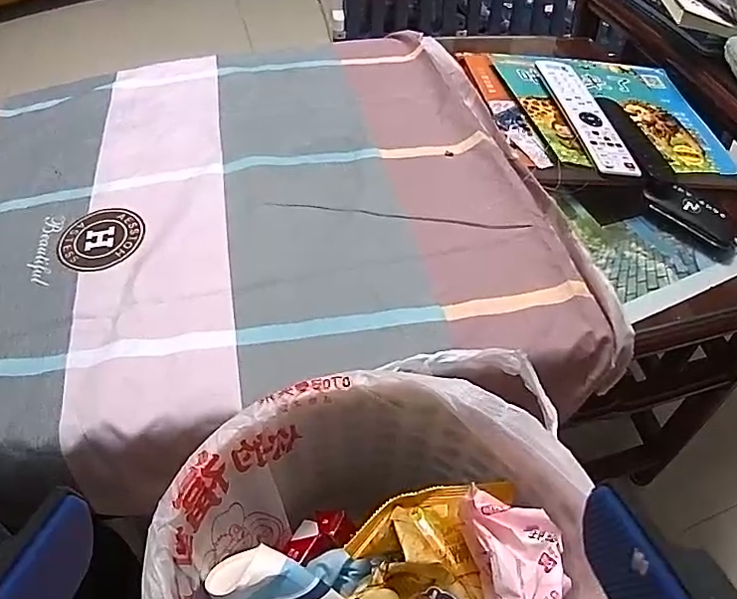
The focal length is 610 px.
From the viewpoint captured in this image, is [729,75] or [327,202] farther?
[729,75]

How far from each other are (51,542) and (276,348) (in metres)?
0.334

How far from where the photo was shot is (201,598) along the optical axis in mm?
341

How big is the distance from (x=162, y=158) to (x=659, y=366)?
0.580 m

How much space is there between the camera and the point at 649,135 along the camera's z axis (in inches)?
24.00

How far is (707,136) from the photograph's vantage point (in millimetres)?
628

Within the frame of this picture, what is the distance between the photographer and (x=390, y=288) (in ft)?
1.550

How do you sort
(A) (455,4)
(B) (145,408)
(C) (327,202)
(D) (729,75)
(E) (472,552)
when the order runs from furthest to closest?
1. (A) (455,4)
2. (D) (729,75)
3. (C) (327,202)
4. (B) (145,408)
5. (E) (472,552)

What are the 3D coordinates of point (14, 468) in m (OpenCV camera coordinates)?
(-0.245, 0.116, 0.363)

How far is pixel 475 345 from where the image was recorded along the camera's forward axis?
439 mm

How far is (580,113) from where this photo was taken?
58.9 cm

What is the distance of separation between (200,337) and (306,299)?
0.085m

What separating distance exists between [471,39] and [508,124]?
9.56 inches

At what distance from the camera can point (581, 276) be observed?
48.7 cm

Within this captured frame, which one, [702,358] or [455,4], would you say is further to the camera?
[455,4]

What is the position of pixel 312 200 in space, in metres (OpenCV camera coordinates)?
(-0.049, -0.088, 0.538)

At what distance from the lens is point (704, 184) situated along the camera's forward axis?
1.909 feet

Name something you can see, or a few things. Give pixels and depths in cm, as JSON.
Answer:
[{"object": "trash bin", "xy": [381, 589], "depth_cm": 36.3}]
